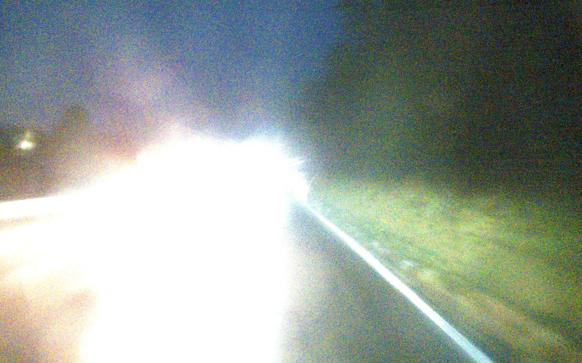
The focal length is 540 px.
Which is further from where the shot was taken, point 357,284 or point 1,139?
point 1,139

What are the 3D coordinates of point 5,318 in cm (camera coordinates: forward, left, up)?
(571, 300, -138)

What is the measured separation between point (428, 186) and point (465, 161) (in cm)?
151

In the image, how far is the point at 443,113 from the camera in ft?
68.0

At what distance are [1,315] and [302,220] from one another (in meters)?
12.7

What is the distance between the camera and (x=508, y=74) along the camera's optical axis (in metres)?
16.1

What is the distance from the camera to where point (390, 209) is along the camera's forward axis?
19152 mm

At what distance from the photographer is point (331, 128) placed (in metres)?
51.1

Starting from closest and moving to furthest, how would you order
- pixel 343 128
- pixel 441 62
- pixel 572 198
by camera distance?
pixel 572 198
pixel 441 62
pixel 343 128

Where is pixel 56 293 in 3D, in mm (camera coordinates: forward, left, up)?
(6939, 3001, -1366)

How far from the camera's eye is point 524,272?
25.4 feet

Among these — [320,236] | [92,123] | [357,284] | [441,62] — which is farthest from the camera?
[441,62]

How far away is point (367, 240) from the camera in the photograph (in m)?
12.9

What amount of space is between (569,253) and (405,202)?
34.6 feet

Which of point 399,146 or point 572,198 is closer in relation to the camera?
point 572,198

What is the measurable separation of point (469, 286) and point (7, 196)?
12358 mm

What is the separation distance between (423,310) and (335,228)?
9311 mm

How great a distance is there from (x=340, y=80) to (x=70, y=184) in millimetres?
46419

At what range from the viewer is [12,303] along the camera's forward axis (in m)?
6.29

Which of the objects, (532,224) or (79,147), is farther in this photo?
(79,147)

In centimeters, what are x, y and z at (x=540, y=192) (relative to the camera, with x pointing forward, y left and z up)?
(1043, -482, -20)

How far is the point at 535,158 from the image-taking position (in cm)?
1298

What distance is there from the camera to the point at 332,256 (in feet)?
33.7
